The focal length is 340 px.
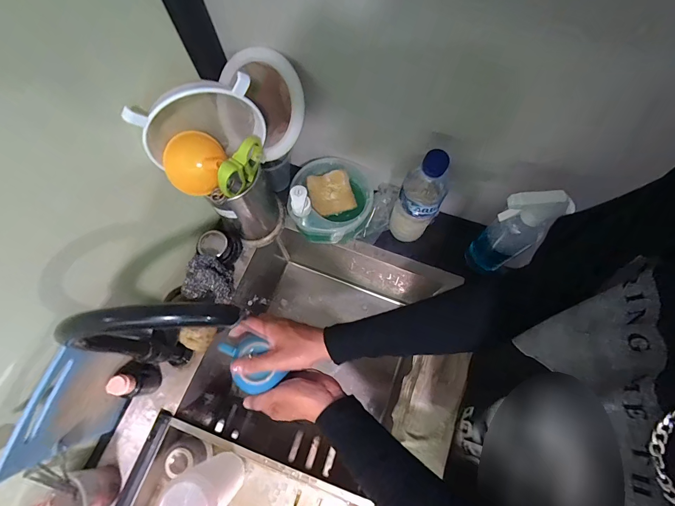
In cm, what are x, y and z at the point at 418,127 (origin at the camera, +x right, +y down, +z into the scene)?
(11.5, -17.9, 48.2)

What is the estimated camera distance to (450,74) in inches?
14.92

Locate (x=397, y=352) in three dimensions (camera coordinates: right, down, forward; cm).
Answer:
(8.2, 13.5, 46.0)

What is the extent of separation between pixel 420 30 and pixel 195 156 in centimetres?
30.7

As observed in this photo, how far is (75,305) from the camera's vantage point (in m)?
0.399

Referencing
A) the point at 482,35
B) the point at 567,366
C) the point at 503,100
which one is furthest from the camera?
the point at 503,100

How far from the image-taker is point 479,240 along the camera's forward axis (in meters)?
0.570

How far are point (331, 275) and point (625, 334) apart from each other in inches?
24.14

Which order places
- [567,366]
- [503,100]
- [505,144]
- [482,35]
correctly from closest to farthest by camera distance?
1. [567,366]
2. [482,35]
3. [503,100]
4. [505,144]

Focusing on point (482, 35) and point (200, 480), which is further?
point (200, 480)

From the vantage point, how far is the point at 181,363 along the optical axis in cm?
56.0

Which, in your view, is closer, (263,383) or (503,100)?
(503,100)

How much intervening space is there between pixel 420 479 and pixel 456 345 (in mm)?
159

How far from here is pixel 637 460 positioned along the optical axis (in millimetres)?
202

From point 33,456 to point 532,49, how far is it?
25.44 inches

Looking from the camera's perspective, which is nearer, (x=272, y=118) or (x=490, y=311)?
(x=490, y=311)

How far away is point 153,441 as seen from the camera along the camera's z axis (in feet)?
1.691

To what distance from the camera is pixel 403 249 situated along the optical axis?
0.666m

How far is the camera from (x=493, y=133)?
0.443 meters

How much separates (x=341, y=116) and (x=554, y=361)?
424 millimetres

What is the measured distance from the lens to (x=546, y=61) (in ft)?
1.072

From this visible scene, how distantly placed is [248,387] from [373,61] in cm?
45.4

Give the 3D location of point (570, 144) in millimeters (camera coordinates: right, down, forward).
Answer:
(290, -136, 422)
